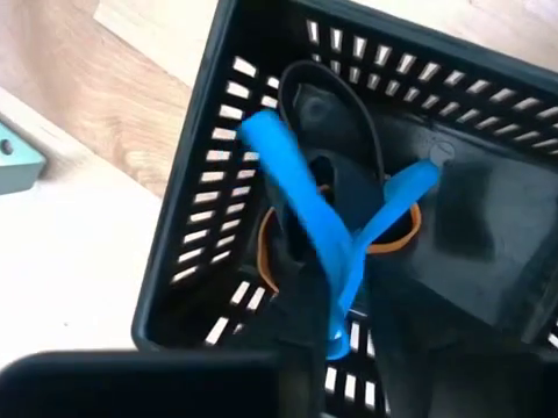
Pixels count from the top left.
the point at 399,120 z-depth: 140 millimetres.
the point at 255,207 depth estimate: 154 millimetres.
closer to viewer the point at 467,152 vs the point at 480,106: The point at 480,106.
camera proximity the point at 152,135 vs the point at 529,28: The point at 529,28.
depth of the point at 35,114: 173 millimetres.
